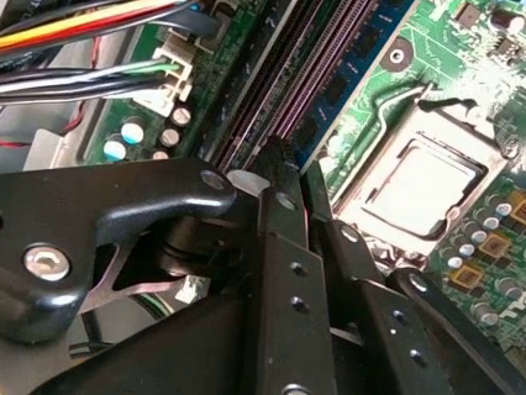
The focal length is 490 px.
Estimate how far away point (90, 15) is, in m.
0.11
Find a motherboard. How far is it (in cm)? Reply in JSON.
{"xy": [462, 90], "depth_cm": 17.5}
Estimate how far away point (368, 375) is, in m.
0.08
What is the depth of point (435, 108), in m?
0.17
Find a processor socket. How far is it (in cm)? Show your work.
Position in the image: (437, 164)
Edges: (378, 237), (467, 126)
Apparent span = sqrt((467 - 378)^2 + (237 - 126)^2) = 142 px
Physical span: about 5.4 cm
Distance = focal length * physical span / apparent span = 490 * 5.4 / 142 = 18.6 cm
